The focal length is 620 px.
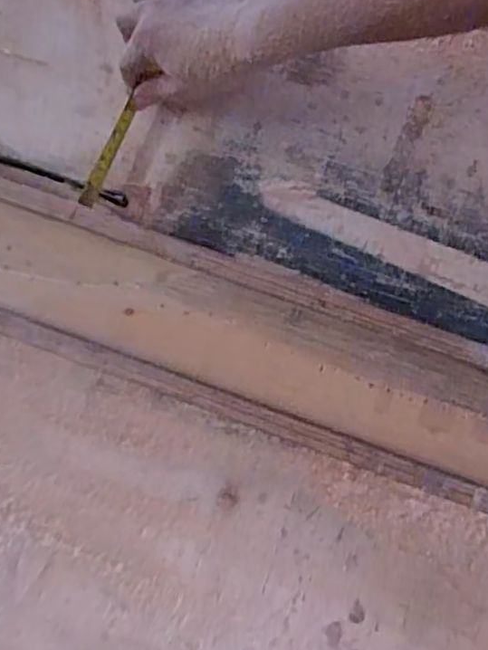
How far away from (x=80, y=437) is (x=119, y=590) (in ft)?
0.42

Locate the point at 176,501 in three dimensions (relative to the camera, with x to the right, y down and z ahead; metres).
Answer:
(-0.052, 0.141, 0.550)

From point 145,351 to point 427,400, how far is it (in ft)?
0.78

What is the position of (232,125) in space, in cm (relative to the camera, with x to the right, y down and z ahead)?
(-1.0, -18.8, 55.7)

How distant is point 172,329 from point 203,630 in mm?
241

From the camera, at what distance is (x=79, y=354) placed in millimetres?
529

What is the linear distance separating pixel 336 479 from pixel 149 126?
1.162ft

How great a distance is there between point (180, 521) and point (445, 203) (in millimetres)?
354

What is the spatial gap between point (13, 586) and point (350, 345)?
1.108 ft

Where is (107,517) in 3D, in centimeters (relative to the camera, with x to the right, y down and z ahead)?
(-10.9, 15.3, 55.6)

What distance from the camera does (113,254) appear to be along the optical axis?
0.55 m

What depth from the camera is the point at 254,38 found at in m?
0.44

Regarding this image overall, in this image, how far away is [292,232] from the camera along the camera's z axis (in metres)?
0.55

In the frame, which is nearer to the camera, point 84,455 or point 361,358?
point 361,358

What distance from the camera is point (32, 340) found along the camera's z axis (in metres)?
0.54

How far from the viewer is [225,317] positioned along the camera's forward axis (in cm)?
52.9

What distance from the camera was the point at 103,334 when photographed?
0.54m

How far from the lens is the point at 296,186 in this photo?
546 mm

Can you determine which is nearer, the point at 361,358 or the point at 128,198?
the point at 361,358

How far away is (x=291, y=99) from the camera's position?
55.0 cm
